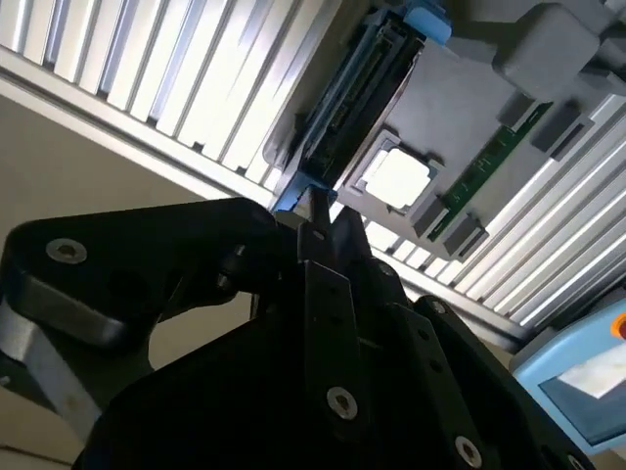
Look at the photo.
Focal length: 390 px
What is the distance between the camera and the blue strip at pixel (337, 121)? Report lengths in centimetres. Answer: 15.9 centimetres
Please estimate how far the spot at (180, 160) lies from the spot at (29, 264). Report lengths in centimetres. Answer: 28.9 centimetres
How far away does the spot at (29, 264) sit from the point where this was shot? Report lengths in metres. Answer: 0.065 metres
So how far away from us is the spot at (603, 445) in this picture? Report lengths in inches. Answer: 18.3 inches
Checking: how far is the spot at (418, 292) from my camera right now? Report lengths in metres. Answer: 0.399 metres
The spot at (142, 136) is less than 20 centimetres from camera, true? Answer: no
